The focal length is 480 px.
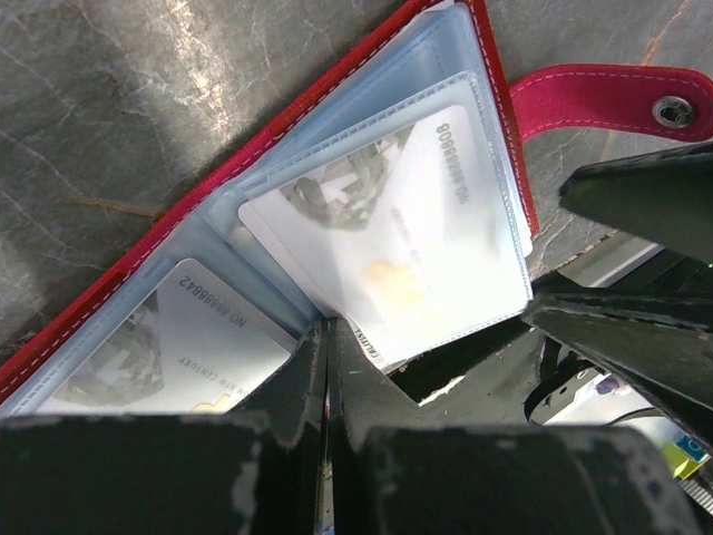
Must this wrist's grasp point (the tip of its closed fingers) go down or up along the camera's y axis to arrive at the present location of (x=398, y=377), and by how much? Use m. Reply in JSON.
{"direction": "down", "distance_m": 0.030}

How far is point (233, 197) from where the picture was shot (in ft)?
0.342

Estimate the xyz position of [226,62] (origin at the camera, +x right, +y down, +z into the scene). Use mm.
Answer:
(-26, -40, 94)

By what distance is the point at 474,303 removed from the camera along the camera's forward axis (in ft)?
0.482

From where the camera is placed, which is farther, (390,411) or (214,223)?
(214,223)

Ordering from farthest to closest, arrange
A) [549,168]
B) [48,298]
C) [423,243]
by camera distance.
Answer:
[549,168] > [423,243] > [48,298]

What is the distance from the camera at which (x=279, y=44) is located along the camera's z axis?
98 millimetres

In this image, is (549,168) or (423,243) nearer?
(423,243)

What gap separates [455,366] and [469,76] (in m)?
0.153

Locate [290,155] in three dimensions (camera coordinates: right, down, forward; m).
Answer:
(-0.014, -0.024, 0.103)

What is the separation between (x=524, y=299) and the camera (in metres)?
0.151

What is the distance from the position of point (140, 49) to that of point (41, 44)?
16 millimetres

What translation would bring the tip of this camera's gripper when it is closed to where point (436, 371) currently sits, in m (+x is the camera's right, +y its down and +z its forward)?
(0.045, 0.028, 0.072)

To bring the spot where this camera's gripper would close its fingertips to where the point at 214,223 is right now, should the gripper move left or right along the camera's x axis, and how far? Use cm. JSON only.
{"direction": "left", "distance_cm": 2.3}

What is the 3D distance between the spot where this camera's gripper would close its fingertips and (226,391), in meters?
0.035

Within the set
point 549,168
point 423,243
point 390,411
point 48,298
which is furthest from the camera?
point 549,168

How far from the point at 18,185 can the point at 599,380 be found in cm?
34.1

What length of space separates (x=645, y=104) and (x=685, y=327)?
0.204ft

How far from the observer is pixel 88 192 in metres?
0.093

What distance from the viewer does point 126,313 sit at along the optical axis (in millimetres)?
103

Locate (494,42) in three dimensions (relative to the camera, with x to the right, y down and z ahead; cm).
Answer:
(3.4, -5.6, 12.1)

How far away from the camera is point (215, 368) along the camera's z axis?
0.125m

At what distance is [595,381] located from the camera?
319 mm

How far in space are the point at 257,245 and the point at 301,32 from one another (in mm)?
47

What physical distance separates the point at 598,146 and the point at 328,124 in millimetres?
122

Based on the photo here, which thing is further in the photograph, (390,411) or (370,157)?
(370,157)

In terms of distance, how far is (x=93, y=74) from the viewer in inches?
3.27
